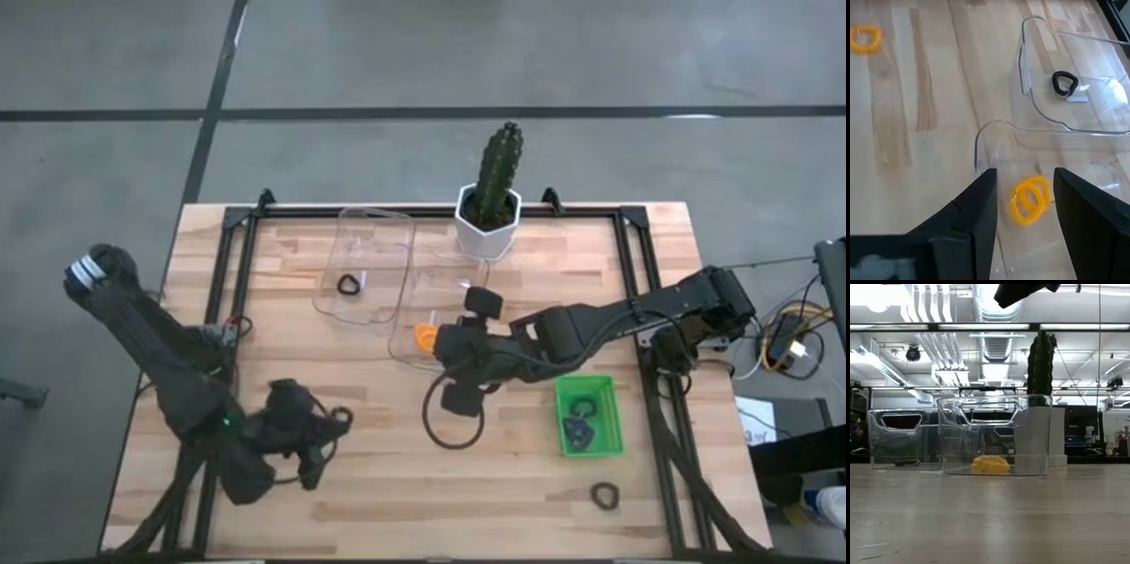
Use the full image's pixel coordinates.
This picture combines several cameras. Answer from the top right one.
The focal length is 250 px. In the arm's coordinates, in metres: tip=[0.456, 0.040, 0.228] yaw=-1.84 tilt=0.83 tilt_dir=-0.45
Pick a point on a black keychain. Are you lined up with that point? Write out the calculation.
Black keychain: pixel (1064, 82)
Spot straight below the gripper: (978, 234)
Gap right in the image ≈ 0.139 m
Gap up in the image ≈ 0.257 m
Image right, in the arm's axes = (cos(yaw), sin(yaw)) = (cos(-1.84), sin(-1.84)) = (-0.266, -0.964)
Image up, in the arm's axes = (-sin(yaw), cos(yaw)) = (0.964, -0.266)
Move = gap right · image right + gap up · image up = 0.139 · (-0.266, -0.964) + 0.257 · (0.964, -0.266) = (0.211, -0.202) m
Target = tip + move = (0.456, 0.040) + (0.211, -0.202) = (0.667, -0.162) m
Distance to move = √(0.211² + (-0.202)²) = 0.292 m
Lined up (within 0.02 m)? 0.292 ≥ 0.02, so no
